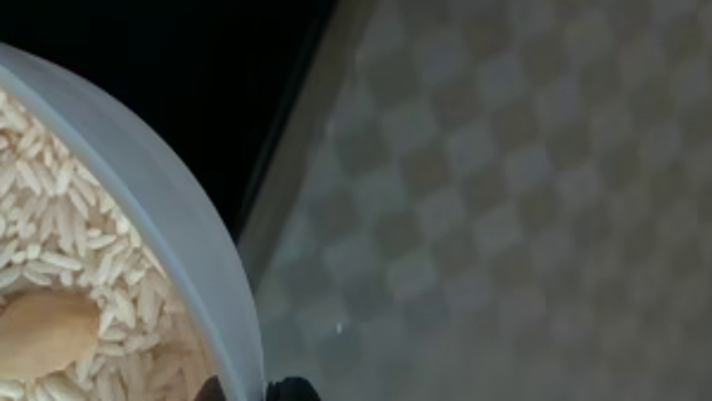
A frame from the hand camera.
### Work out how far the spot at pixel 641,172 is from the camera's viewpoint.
Around 21.5 cm.

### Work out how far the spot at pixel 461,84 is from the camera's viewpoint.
Around 18.6 cm.

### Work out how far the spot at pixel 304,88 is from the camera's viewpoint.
Around 17.1 cm.

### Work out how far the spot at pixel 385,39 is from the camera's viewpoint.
Around 17.4 cm.

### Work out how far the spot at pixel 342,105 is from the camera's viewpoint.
Around 17.6 cm.

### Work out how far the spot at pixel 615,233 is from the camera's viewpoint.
Around 21.9 cm.

